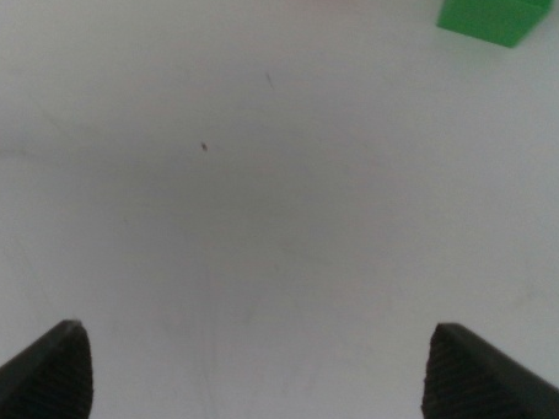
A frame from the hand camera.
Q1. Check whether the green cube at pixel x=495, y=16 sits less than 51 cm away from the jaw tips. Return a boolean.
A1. true

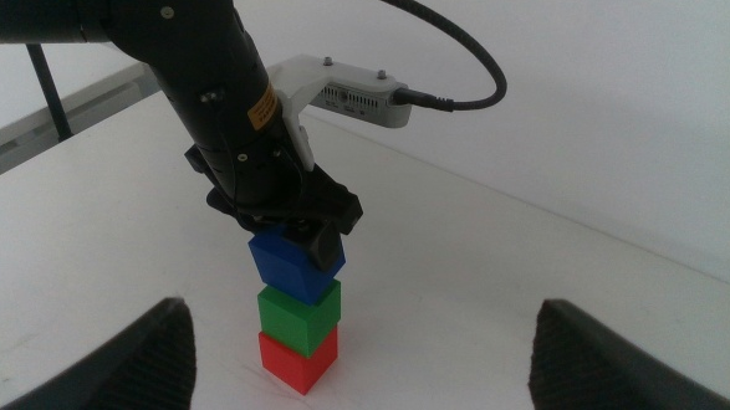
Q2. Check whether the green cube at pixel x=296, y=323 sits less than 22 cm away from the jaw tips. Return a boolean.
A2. false

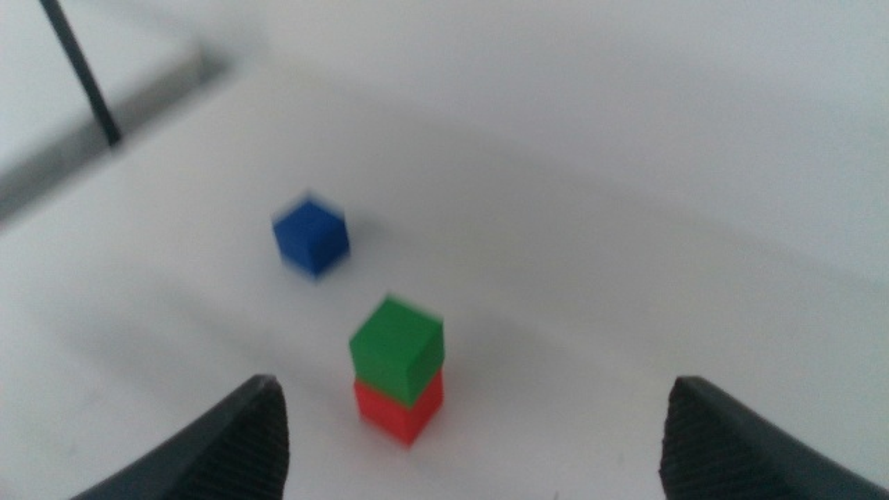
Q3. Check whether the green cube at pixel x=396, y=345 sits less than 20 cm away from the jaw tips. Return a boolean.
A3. false

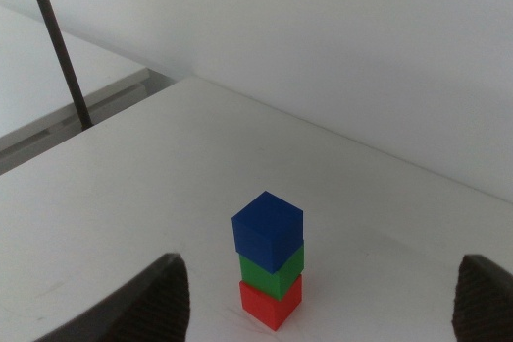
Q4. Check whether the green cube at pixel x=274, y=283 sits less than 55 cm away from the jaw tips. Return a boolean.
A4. true

